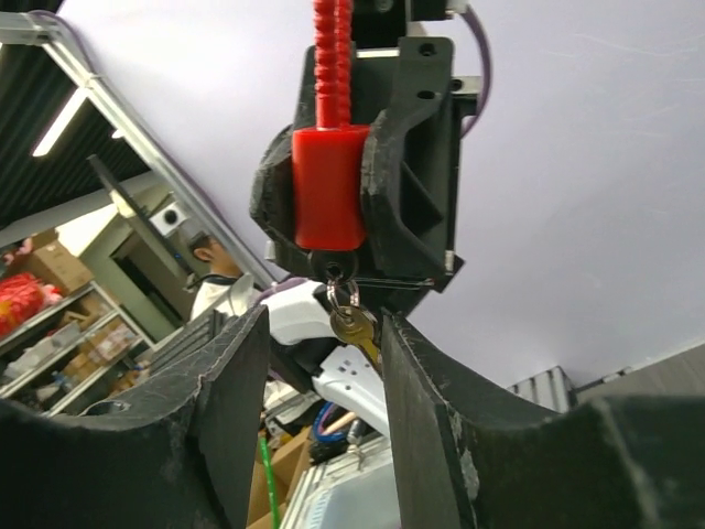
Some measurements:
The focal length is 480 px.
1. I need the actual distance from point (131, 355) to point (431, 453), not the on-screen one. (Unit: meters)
About 4.372 m
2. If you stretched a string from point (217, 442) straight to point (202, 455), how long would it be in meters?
About 0.010 m
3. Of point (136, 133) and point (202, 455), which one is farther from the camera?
Point (136, 133)
